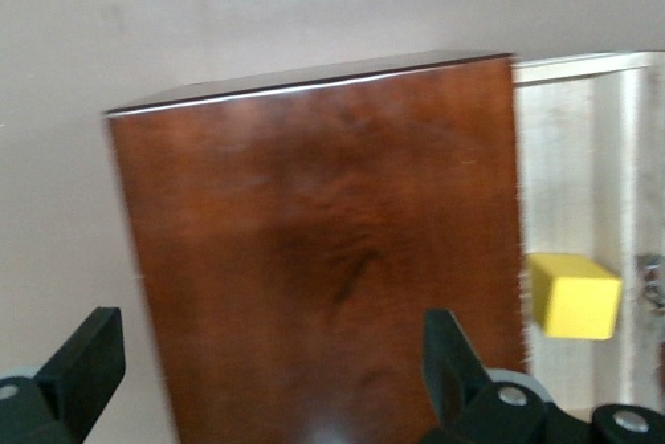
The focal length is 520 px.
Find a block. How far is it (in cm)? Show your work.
Location: (572, 296)
Edge pixels: (573, 253), (573, 339)
Apparent size = 339 - 253 = 86 px
True size: about 6.7 cm
Depth = focal length * true size / apparent size = 520 * 6.7 / 86 = 40.5 cm
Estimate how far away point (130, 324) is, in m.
0.587
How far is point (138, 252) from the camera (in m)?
0.342
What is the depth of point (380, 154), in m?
0.320
